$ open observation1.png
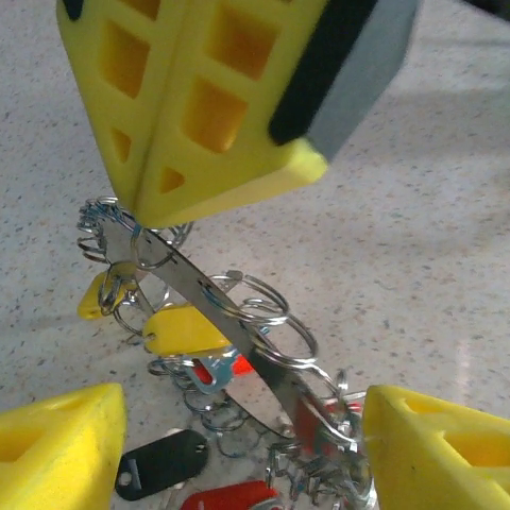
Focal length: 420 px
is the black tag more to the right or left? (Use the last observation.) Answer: left
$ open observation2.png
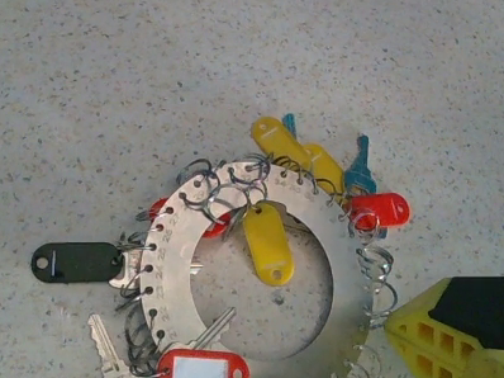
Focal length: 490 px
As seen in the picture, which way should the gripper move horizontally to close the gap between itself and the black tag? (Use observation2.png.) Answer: left
